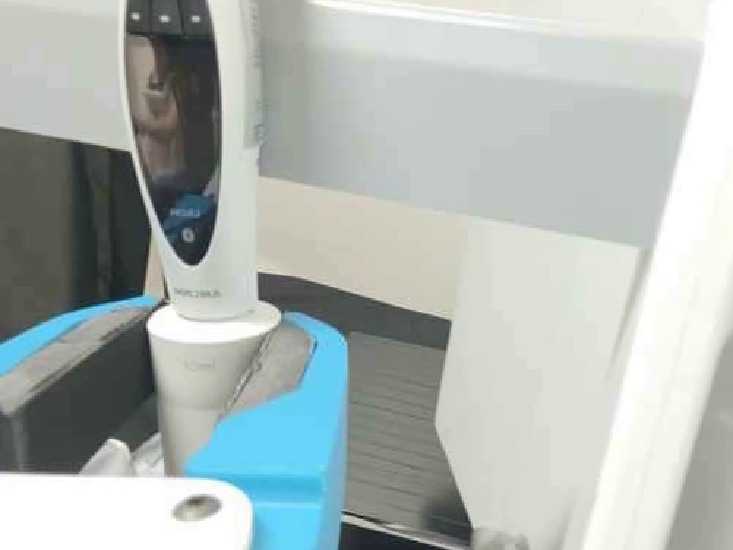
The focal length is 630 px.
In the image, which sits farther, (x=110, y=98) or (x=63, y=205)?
(x=63, y=205)

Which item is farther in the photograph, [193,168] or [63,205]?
[63,205]

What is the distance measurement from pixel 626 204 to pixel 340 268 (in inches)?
38.49

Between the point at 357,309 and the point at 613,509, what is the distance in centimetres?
95.4

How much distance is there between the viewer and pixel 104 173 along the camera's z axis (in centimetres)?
118.2

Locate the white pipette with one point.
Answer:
[228,144]

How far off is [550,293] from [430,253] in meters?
0.721

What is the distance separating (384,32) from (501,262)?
0.819ft

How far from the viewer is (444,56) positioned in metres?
0.165

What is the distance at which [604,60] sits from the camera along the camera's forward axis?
0.155m

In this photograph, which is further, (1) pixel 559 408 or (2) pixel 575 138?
(1) pixel 559 408

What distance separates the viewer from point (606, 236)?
0.163 meters

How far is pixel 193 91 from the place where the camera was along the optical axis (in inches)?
4.39

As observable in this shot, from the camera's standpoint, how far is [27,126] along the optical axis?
0.695 ft

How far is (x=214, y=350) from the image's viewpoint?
12.1 cm

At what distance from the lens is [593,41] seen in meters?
0.156

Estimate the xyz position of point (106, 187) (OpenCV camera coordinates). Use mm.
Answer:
(-471, -158, 1196)

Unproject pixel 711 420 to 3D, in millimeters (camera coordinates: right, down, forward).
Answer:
(121, 51, 219)
